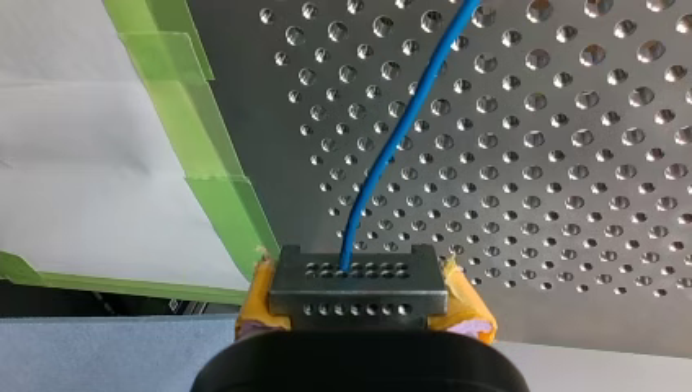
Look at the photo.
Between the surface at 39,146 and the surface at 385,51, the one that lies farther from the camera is the surface at 39,146.
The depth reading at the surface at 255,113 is 25.7 centimetres.
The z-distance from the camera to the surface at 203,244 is 36.2 centimetres.
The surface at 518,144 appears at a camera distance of 23.1 centimetres.
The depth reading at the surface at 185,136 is 28.2 centimetres.
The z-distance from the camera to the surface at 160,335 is 44.5 centimetres.
